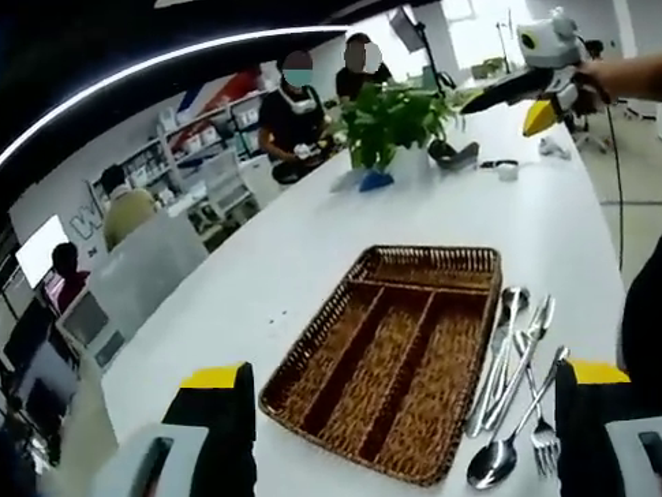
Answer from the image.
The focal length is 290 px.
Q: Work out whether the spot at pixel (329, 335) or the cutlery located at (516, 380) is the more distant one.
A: The spot at pixel (329, 335)
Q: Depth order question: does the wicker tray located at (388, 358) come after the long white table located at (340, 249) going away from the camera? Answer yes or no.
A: No
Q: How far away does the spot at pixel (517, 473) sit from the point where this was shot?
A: About 0.177 m
